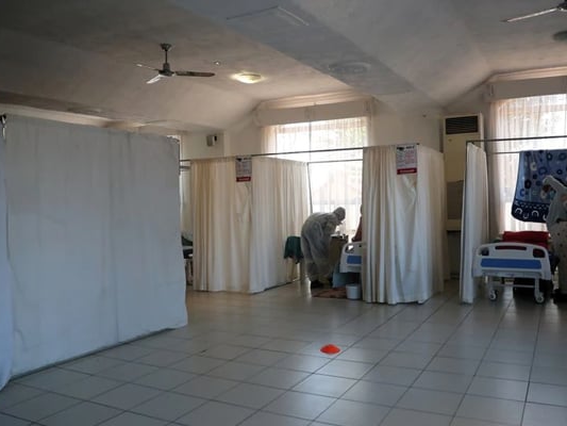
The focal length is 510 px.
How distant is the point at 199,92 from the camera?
30.0 feet

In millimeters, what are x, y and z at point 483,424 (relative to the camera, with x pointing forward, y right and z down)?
(3118, 1244, 1313)

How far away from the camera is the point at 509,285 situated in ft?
21.5

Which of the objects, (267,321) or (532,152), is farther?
(532,152)

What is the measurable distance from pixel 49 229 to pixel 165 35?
3028 millimetres

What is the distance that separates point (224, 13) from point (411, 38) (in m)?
2.27

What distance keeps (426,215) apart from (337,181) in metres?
3.00

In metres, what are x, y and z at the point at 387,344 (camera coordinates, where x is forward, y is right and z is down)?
(4.96, 1.02, 1.29)

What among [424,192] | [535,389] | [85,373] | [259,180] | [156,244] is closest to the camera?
[535,389]

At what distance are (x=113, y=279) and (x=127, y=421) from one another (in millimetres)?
2001

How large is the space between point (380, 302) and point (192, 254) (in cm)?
375

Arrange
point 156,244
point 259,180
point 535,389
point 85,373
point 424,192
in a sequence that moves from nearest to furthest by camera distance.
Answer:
point 535,389 < point 85,373 < point 156,244 < point 424,192 < point 259,180

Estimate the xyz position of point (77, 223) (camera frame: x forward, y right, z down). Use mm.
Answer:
(4891, -1927, 95)

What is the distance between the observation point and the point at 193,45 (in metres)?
6.82

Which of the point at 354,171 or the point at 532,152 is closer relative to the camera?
the point at 532,152

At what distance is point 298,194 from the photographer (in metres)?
9.05

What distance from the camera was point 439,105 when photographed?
8.38m

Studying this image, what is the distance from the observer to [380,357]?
4.57 m

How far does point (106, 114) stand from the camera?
31.2ft

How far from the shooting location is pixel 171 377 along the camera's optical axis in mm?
4284

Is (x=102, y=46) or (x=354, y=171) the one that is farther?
(x=354, y=171)

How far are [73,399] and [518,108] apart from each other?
7.58 meters

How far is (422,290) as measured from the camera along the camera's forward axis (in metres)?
6.71
